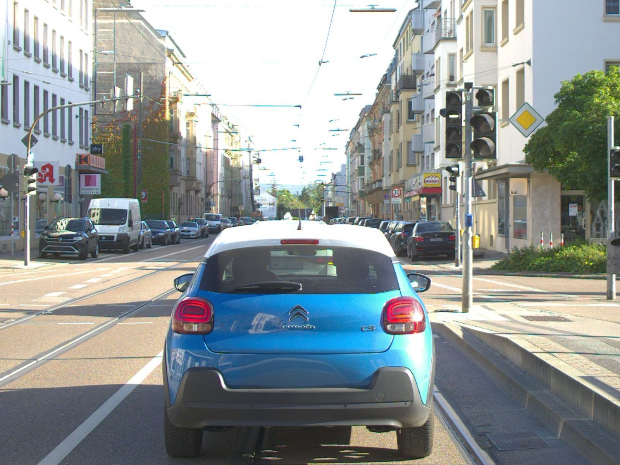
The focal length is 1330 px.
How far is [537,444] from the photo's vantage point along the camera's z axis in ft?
29.6

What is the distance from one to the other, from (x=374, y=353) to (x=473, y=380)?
487cm

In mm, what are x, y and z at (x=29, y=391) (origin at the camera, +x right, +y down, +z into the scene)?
(-2453, 1381, 11646)

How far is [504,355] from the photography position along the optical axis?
525 inches

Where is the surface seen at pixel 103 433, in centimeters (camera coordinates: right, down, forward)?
(-143, 138, 923)

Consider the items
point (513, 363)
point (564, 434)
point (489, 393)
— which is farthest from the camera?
point (513, 363)

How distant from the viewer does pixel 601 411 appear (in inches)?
362

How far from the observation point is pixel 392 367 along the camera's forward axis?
7.72 meters

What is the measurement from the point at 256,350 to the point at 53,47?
54.5 metres

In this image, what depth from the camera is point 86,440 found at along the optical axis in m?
8.89

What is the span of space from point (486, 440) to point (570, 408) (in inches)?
35.4

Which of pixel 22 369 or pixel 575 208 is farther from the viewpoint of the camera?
pixel 575 208

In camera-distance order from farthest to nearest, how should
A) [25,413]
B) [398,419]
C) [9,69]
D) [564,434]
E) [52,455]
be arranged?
1. [9,69]
2. [25,413]
3. [564,434]
4. [52,455]
5. [398,419]

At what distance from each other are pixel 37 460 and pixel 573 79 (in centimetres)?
4031

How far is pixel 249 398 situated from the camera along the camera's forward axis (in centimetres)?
767

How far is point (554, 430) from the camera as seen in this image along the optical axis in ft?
31.0

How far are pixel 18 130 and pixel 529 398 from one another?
1767 inches

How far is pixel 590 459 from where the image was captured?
8.29 m

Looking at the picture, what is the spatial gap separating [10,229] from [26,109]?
20.7 feet

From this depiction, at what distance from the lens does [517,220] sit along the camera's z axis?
2067 inches

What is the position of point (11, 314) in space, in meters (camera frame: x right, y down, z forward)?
(-4.61, 1.26, 20.61)

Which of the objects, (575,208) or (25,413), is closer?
(25,413)

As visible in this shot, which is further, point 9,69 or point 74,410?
point 9,69
